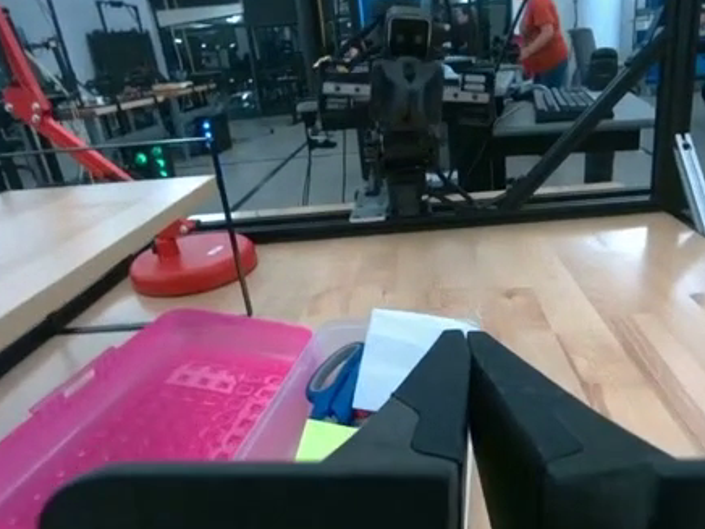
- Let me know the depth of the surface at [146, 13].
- 4.430 m
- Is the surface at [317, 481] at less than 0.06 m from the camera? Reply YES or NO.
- YES
